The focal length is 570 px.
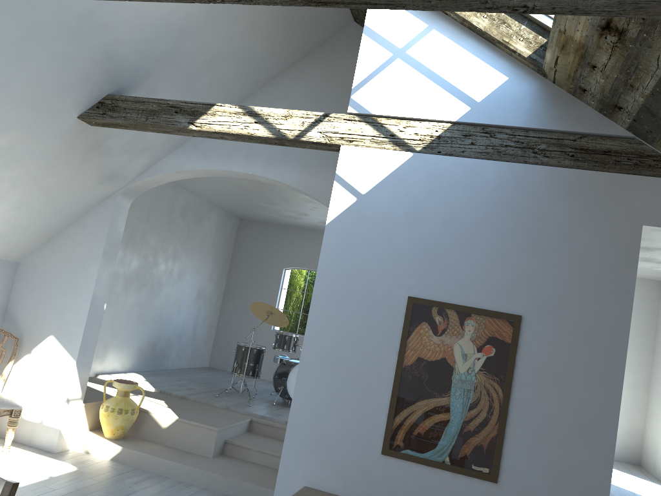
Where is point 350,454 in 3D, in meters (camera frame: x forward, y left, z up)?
(3.79, -0.13, -1.37)

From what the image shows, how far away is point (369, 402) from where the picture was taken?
3817 millimetres

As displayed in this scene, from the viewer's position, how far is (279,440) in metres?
6.84

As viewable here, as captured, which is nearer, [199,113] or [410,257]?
[410,257]

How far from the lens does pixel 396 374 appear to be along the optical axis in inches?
149

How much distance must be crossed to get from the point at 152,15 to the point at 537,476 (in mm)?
4182

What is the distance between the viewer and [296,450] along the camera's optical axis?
3887mm

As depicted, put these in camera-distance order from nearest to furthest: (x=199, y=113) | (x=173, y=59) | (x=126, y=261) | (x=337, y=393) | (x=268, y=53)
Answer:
1. (x=337, y=393)
2. (x=199, y=113)
3. (x=173, y=59)
4. (x=268, y=53)
5. (x=126, y=261)

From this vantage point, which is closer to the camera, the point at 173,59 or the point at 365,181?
the point at 365,181

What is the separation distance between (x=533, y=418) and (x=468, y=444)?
17.1 inches

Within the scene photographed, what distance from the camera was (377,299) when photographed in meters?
3.92

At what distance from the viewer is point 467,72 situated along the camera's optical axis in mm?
4030

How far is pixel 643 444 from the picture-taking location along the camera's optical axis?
8.93m

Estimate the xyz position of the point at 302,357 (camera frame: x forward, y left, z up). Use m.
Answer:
(3.99, 0.20, -0.76)

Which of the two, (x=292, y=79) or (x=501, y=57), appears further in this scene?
(x=292, y=79)

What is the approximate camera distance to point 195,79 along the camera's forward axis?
17.1 feet

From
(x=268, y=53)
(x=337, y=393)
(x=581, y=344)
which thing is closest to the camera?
(x=581, y=344)

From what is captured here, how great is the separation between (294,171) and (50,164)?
7.28 ft

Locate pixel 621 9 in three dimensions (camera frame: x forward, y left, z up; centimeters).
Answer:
(203, -103, 85)

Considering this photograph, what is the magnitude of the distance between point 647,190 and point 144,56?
385cm

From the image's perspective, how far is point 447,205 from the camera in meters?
3.91

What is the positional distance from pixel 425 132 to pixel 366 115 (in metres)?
0.46

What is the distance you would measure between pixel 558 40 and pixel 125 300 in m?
6.76
